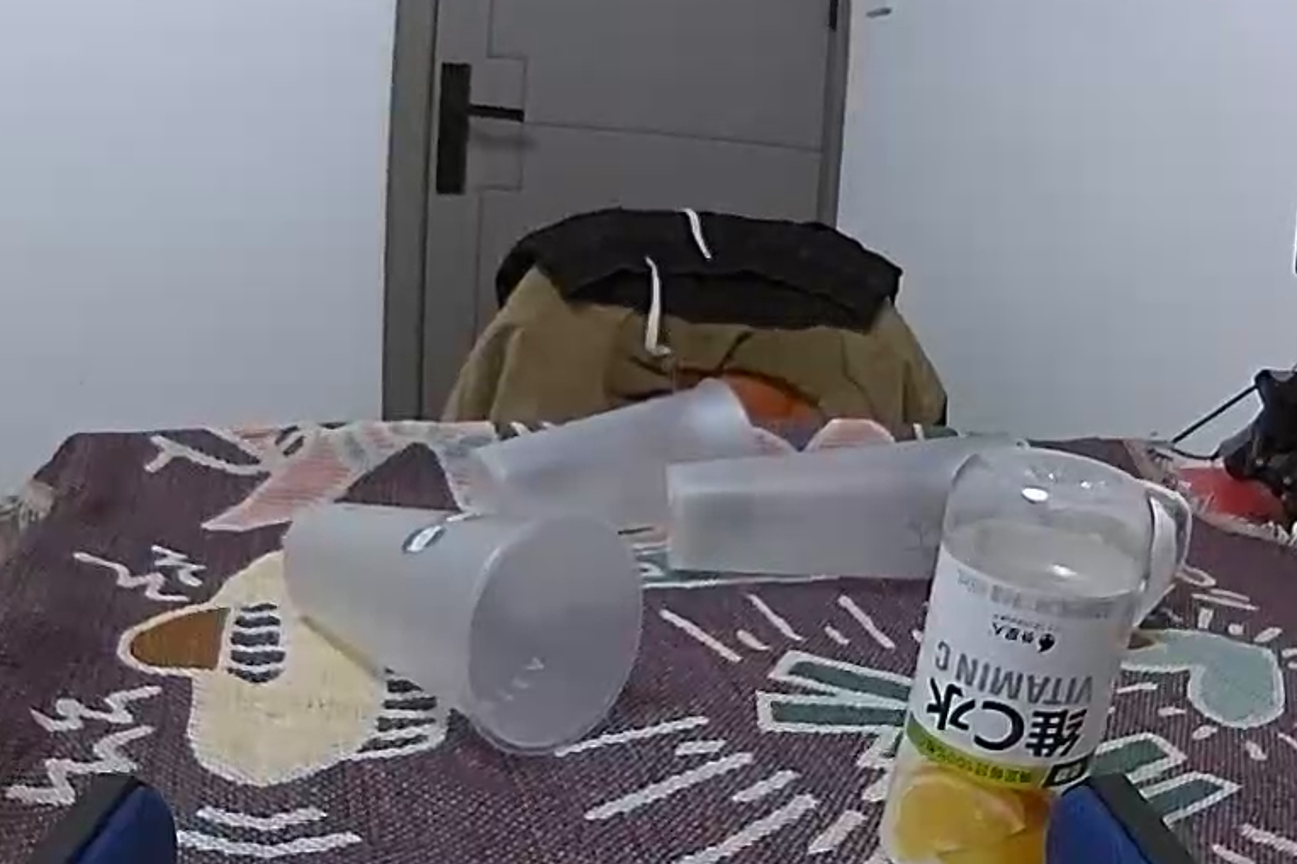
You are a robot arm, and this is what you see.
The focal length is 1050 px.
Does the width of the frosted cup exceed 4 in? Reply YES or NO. NO
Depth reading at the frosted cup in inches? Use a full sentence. The distance between the lens and the frosted cup is 13.0 in.
